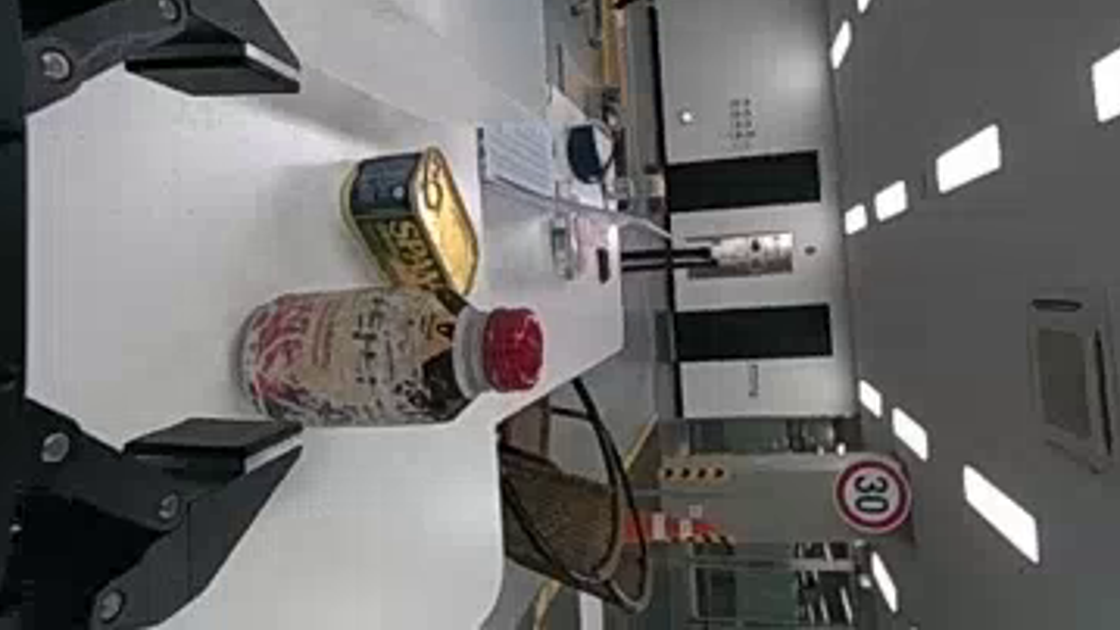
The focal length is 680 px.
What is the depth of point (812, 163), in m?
8.046
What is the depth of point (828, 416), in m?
8.043
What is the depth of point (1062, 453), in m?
3.439
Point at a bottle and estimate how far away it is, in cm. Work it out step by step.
Position in the image: (360, 357)
Opposite edges: (241, 357), (541, 357)
Size in the image = 541 - 241 = 300 px
Real size ≈ 13.4 cm
Depth = focal length * real size / size in the image = 680 * 13.4 / 300 = 30.4 cm
